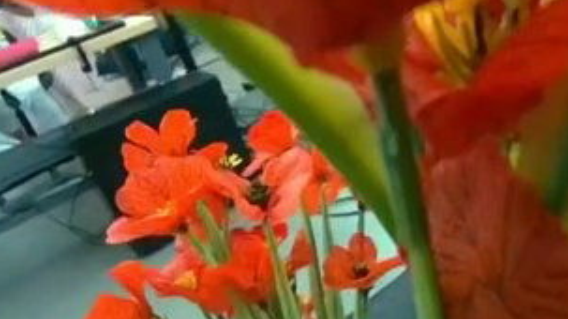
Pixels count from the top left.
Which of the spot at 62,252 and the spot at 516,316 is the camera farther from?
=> The spot at 62,252.
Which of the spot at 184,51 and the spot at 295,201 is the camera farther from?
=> The spot at 184,51.
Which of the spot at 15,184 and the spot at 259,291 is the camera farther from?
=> The spot at 15,184.
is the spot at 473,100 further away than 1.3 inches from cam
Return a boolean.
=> True
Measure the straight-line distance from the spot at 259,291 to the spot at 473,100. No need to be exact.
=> 6 inches.
